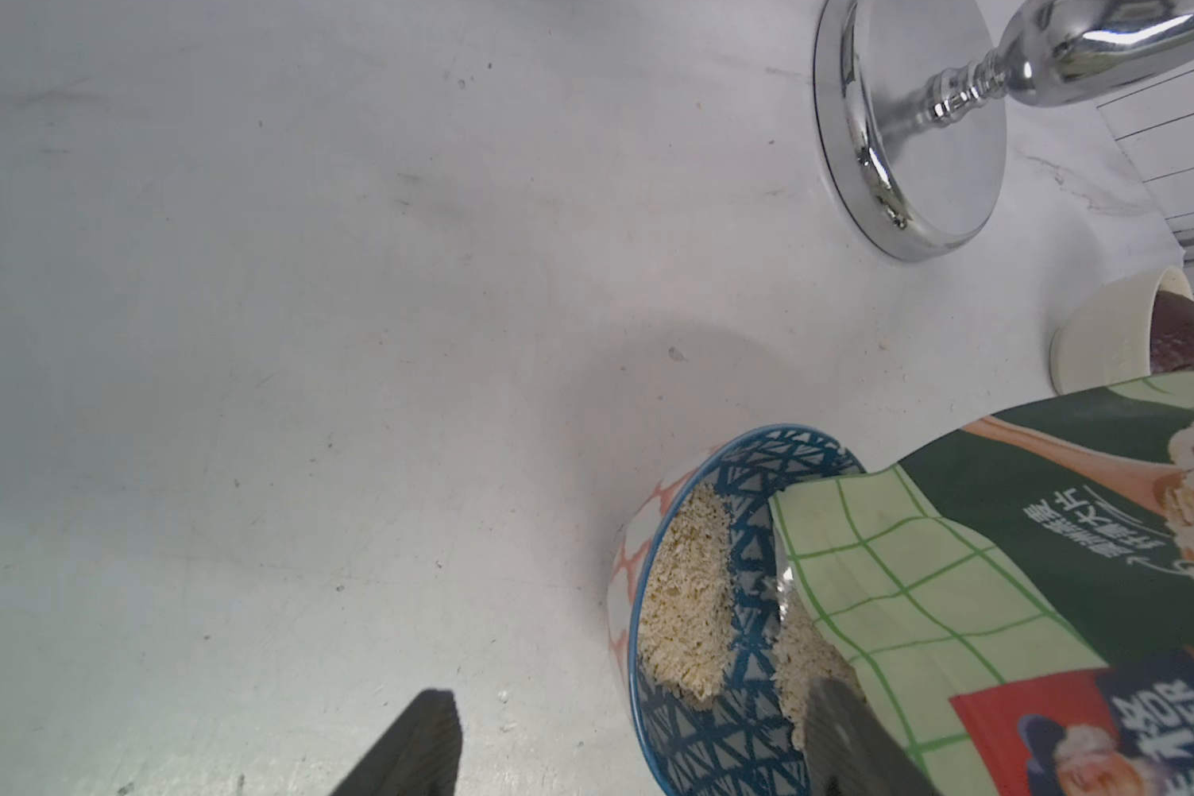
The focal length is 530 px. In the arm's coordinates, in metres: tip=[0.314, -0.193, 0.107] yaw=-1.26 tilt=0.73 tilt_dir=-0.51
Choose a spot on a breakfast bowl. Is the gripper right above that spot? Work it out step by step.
Breakfast bowl: pixel (724, 761)
Going straight down, the gripper lands at: (447, 572)
Error right in the image ≈ 0.077 m
Error up in the image ≈ -0.061 m
Image right, in the arm's axes = (cos(yaw), sin(yaw)) = (cos(-1.26), sin(-1.26)) = (0.306, -0.952)
Image up, in the arm's axes = (-sin(yaw), cos(yaw)) = (0.952, 0.306)
Move = error right × image right + error up × image up = 0.077 × (0.306, -0.952) + (-0.061) × (0.952, 0.306) = (-0.035, -0.092) m
Goal = tip + move = (0.314, -0.193) + (-0.035, -0.092) = (0.279, -0.285) m
Length of the move = √((-0.035)² + (-0.092)²) = 0.098 m
Lined up (within 0.02 m)? 0.098 ≥ 0.02, so no
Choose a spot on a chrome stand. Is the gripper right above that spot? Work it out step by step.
Chrome stand: pixel (1111, 26)
Going straight down, the gripper lands at: (447, 572)
Error right in the image ≈ 0.236 m
Error up in the image ≈ 0.191 m
Image right, in the arm's axes = (cos(yaw), sin(yaw)) = (cos(-1.26), sin(-1.26)) = (0.306, -0.952)
Image up, in the arm's axes = (-sin(yaw), cos(yaw)) = (0.952, 0.306)
Move = error right × image right + error up × image up = 0.236 × (0.306, -0.952) + 0.191 × (0.952, 0.306) = (0.254, -0.166) m
Goal = tip + move = (0.314, -0.193) + (0.254, -0.166) = (0.568, -0.359) m
Length of the move = √(0.254² + (-0.166)²) = 0.303 m
Lined up (within 0.02 m)? 0.303 ≥ 0.02, so no
